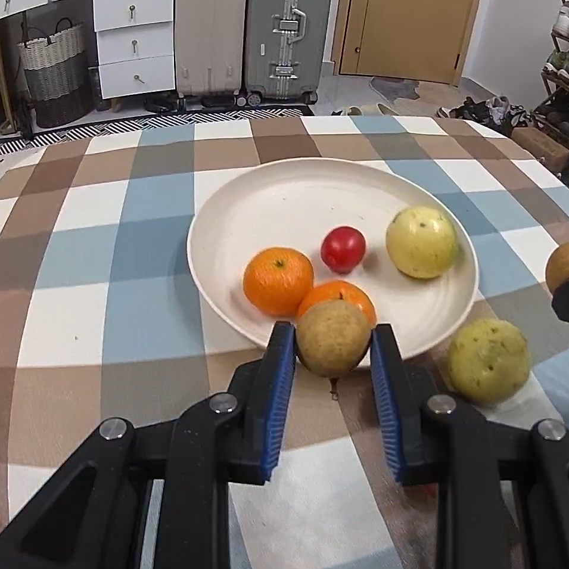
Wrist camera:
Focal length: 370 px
In reality, the round tan-brown fruit at (334, 329) is 2.5 centimeters wide.
Checking the green-yellow fruit at (490, 361) against the round tan-brown fruit at (334, 329), the farther from the camera turns out to be the green-yellow fruit.
The cream round plate at (288, 203) appears at a camera distance of 30.2 centimeters.
